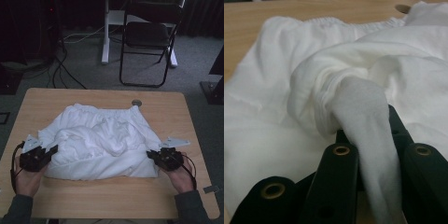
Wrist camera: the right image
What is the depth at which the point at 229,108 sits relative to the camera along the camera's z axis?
0.672 ft

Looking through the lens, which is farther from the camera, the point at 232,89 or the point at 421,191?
the point at 232,89

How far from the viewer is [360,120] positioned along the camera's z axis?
9.1 cm

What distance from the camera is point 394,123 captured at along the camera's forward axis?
9.4 cm

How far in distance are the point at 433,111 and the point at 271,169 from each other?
135 mm

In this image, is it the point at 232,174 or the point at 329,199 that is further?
the point at 232,174

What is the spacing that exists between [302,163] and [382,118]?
104 millimetres

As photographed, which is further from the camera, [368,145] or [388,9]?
[388,9]

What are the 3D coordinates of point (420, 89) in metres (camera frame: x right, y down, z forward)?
(0.067, -0.018, 0.155)

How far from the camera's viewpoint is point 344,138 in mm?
93

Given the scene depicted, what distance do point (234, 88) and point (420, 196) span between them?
0.218 m

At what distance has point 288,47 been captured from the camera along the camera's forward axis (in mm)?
247

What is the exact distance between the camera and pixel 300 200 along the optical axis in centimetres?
6.6

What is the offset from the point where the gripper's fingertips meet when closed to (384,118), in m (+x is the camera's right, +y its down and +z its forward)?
(0.003, -0.005, -0.023)

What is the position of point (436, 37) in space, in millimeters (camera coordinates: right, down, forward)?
(113, -84, 220)

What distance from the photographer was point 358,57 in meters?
0.186

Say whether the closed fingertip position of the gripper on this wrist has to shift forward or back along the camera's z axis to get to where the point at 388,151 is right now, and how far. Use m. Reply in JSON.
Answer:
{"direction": "back", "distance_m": 0.031}

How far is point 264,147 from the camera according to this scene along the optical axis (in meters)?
0.179

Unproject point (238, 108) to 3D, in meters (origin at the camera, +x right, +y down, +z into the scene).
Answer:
(-0.095, -0.003, 0.206)

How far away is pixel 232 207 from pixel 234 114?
8.5cm

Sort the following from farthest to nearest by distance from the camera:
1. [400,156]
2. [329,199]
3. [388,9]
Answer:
[388,9] > [400,156] > [329,199]

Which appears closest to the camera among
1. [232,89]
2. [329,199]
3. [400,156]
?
[329,199]

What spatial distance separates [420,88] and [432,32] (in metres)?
0.108

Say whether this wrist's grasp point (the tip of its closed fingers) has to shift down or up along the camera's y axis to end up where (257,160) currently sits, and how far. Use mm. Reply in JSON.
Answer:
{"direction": "down", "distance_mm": 33}

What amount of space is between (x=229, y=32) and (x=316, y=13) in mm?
158

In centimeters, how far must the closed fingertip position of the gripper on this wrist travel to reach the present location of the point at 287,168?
9.1

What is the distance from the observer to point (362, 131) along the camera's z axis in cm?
8.8
